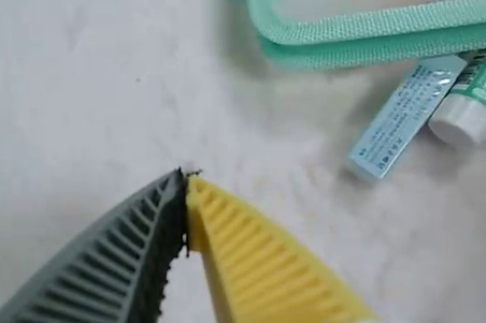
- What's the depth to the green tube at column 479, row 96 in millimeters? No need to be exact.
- 176mm
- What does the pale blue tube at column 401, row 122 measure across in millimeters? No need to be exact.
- 15mm
